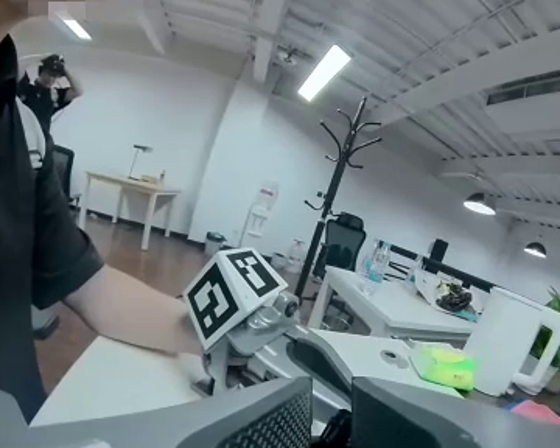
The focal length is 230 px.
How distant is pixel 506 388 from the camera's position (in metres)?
0.277

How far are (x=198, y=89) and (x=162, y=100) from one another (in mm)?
524

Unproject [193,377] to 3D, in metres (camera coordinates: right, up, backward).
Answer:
(-0.115, -0.182, -0.253)

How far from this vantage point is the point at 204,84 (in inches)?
127.18

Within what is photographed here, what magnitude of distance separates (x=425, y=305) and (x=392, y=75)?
2.672 metres

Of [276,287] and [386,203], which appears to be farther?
[386,203]

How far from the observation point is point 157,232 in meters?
3.494

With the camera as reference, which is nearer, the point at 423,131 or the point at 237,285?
the point at 237,285

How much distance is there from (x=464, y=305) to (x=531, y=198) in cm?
398.8

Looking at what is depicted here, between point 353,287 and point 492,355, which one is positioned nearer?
point 492,355

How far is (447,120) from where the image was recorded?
2.614 meters

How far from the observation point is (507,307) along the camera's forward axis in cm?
33.0

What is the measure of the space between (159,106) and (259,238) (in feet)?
7.899

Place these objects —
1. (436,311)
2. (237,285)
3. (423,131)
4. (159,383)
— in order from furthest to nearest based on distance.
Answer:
1. (423,131)
2. (436,311)
3. (159,383)
4. (237,285)

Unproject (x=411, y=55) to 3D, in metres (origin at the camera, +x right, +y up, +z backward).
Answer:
(1.216, 1.784, -1.960)

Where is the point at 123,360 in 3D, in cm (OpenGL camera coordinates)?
(-20.3, -15.7, -24.7)

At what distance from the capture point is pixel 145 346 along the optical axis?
273 mm

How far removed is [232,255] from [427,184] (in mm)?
4182

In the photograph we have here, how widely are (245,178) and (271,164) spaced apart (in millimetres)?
437

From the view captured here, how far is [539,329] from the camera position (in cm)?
27.3

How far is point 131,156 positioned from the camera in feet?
10.788

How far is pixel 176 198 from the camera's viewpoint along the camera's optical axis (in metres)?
3.431

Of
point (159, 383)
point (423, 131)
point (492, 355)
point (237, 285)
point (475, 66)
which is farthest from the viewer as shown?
point (423, 131)
